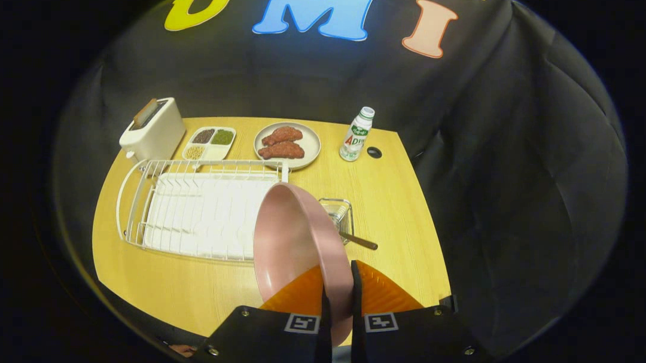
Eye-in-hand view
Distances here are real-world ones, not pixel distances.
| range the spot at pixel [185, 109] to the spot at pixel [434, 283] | 1049 millimeters |
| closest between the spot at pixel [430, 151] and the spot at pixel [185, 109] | The spot at pixel [185, 109] |
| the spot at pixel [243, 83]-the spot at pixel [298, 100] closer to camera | The spot at pixel [243, 83] |
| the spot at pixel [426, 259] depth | 420 millimeters |
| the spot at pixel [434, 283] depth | 376 millimeters |
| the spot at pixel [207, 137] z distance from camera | 541 millimeters |
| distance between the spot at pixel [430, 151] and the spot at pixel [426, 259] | 673 millimeters |
